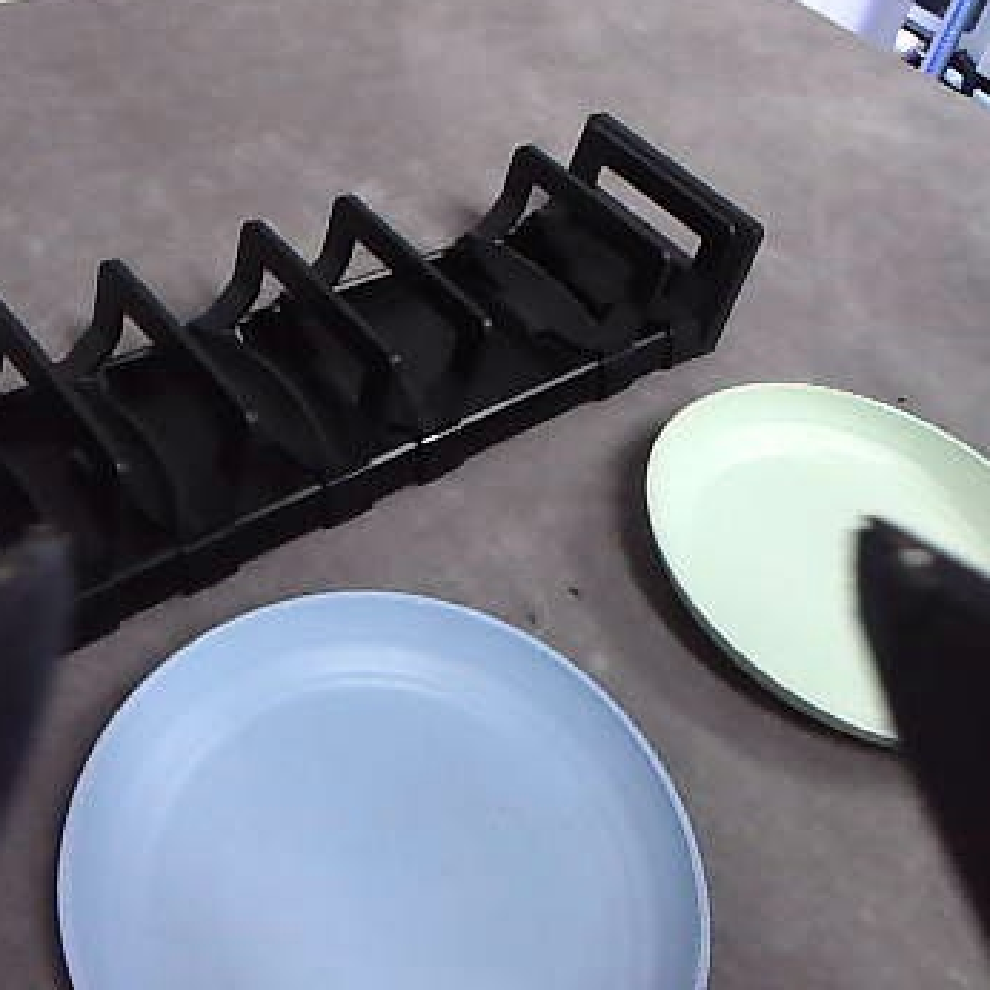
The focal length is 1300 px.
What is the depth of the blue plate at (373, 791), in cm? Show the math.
Physical span ~ 19.4 cm
Opposite edges: (75, 791), (673, 791)
Apparent span = 673 - 75 = 598 px
Distance from the camera = focal length * physical span / apparent span = 1300 * 19.4 / 598 = 42.2 cm
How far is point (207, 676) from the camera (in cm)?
44.0
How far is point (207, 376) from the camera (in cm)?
47.1
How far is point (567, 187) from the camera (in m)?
0.631
